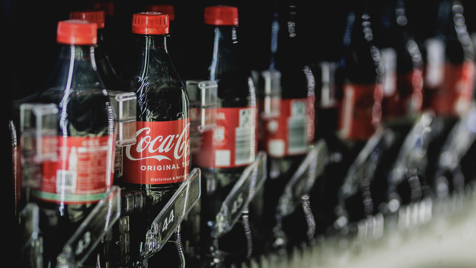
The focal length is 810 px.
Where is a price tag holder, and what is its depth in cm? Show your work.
Pixel: (172, 213)
Endpoints: (143, 257), (199, 169)
Size in the image = √((199 − 143)² + (257 − 169)²) = 104 px
Physical size ≈ 8.6 cm
Depth = focal length × physical size / size in the image = 810 × 8.6 / 104 = 67.0 cm
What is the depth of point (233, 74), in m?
0.77
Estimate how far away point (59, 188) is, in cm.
60.2
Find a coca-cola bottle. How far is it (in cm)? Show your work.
Pixel: (230, 122)
Endpoints: (228, 7), (228, 255)
Size in the image = 255 − 7 = 248 px
Physical size ≈ 23.2 cm
Depth = focal length × physical size / size in the image = 810 × 23.2 / 248 = 75.8 cm
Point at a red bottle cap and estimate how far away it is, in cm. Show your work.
Pixel: (76, 32)
Endpoints: (56, 31), (97, 33)
Size in the image = √((97 − 56)² + (33 − 31)²) = 41 px
Physical size ≈ 3.0 cm
Depth = focal length × physical size / size in the image = 810 × 3.0 / 41 = 59.3 cm
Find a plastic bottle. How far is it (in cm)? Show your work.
Pixel: (155, 124)
Endpoints: (134, 260), (155, 12)
Size in the image = √((155 − 134)² + (260 − 12)²) = 249 px
Physical size ≈ 20.7 cm
Depth = focal length × physical size / size in the image = 810 × 20.7 / 249 = 67.3 cm
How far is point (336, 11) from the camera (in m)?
1.00
